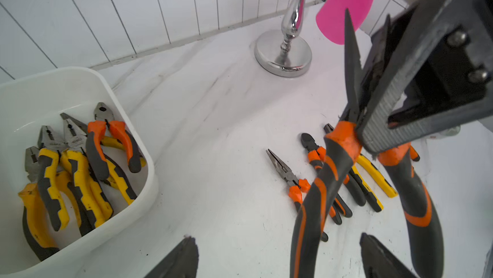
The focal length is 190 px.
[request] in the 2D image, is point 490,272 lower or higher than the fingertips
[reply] lower
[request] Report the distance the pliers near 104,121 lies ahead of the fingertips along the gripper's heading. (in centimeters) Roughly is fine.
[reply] 21
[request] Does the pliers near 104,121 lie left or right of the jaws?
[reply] left
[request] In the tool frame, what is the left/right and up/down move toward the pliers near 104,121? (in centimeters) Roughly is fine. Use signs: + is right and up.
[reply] -26, -3
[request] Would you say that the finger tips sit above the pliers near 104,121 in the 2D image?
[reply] no
